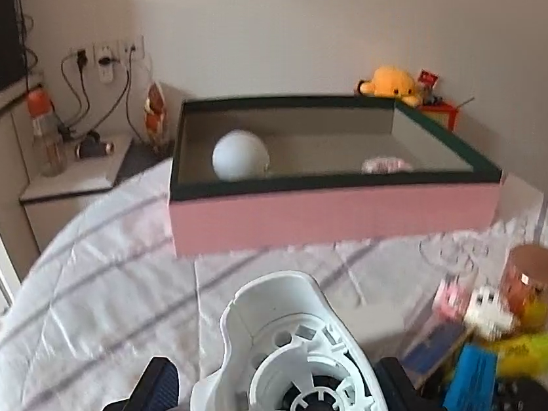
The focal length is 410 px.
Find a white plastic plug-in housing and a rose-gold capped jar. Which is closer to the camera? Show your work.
White plastic plug-in housing: pixel (291, 407), depth ≈ 9.9 cm
Rose-gold capped jar: pixel (537, 276), depth ≈ 20.7 cm
Comparison: 9.9 < 20.7
Answer: white plastic plug-in housing
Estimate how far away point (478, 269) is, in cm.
28.4
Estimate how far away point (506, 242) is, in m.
0.31
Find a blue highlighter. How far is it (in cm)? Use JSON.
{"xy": [474, 387], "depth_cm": 16.8}
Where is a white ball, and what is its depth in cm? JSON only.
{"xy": [240, 155], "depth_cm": 30.1}
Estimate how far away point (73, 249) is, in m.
0.30
